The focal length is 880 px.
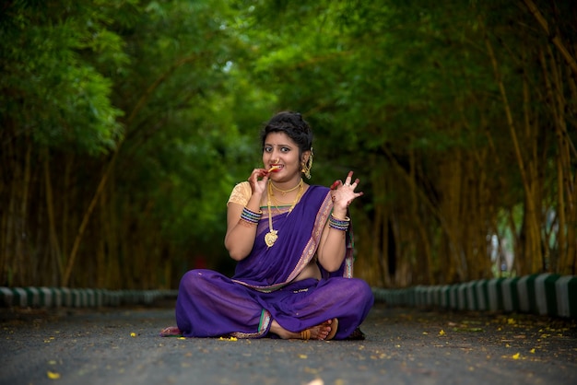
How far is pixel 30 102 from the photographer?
9.84 metres

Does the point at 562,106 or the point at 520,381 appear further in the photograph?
the point at 562,106

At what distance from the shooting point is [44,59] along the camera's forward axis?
9164mm

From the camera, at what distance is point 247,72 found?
51.0ft

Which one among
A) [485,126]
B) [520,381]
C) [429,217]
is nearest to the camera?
[520,381]

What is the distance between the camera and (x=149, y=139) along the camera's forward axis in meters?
17.9

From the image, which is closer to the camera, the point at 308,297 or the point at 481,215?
the point at 308,297

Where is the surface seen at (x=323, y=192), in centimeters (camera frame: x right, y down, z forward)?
(23, 0, 572)

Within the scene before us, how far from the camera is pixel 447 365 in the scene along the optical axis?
3.81m

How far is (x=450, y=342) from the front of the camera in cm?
549

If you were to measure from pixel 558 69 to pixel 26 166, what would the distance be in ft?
25.4

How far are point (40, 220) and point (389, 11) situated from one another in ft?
24.7

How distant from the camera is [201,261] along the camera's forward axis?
4822 centimetres

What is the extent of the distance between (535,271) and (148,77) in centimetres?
779

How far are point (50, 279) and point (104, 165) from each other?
2.33 meters

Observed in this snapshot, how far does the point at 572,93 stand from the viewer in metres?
7.82

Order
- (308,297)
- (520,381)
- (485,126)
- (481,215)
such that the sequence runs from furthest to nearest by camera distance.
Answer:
1. (481,215)
2. (485,126)
3. (308,297)
4. (520,381)

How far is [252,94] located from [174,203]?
20.5 ft

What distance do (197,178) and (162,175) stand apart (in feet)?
3.04

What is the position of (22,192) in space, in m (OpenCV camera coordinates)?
(-3.87, 0.01, 12.78)

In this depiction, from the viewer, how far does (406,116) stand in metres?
13.0

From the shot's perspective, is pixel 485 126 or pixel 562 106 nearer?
pixel 562 106

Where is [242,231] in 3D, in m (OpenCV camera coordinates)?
(-0.28, 0.24, 5.43)
